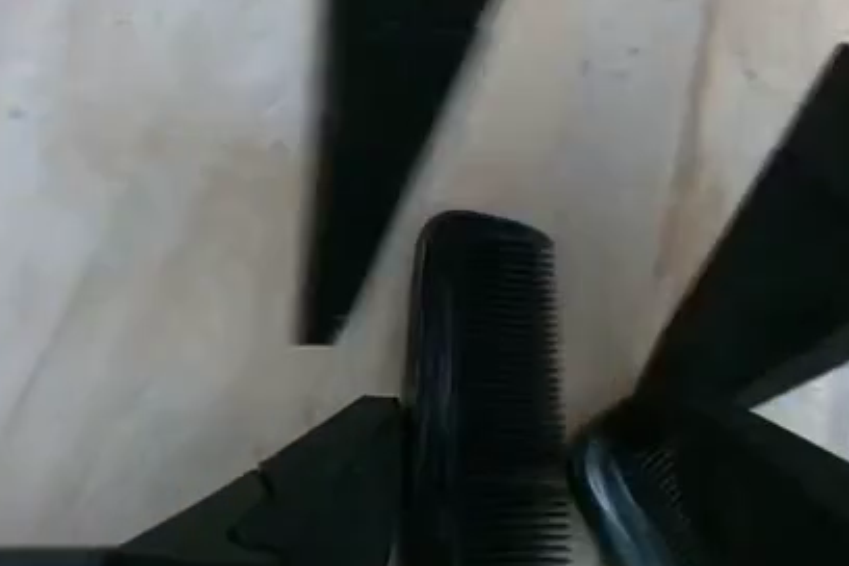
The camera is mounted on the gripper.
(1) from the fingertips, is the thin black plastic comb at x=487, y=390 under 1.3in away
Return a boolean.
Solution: True
